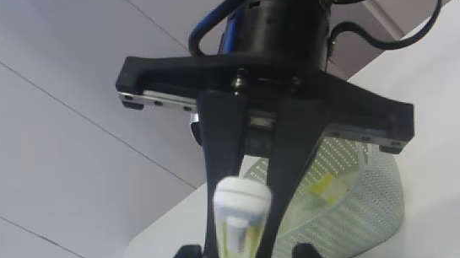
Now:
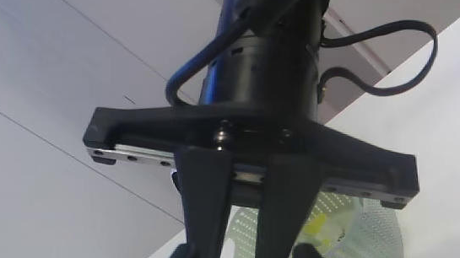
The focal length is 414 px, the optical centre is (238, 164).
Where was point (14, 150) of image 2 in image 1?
[28, 111]
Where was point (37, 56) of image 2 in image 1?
[47, 17]
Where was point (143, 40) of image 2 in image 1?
[152, 1]
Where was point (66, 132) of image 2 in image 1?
[77, 95]
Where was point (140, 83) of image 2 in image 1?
[149, 47]
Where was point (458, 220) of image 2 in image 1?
[459, 179]
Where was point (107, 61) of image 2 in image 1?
[116, 24]
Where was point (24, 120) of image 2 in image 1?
[36, 82]
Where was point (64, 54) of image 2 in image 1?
[73, 16]
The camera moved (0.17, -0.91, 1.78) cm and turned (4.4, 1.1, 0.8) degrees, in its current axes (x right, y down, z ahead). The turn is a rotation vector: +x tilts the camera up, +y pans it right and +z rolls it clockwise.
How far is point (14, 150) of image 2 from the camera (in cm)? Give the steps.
In image 1: (28, 111)
Lens distortion: small
With the camera's turn undone = (28, 111) rotated by (-4.4, -1.1, -0.8) degrees = (19, 146)
Shift in x = 19 - 14 = 5 px, too small to triangulate
Estimated depth ≈ 104.4 cm
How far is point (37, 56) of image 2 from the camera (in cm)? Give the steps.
In image 1: (47, 17)
Lens distortion: small
With the camera's turn undone = (47, 17) rotated by (-4.4, -1.1, -0.8) degrees = (40, 53)
Shift in x = 40 - 37 = 3 px, too small to triangulate
Estimated depth ≈ 126.1 cm
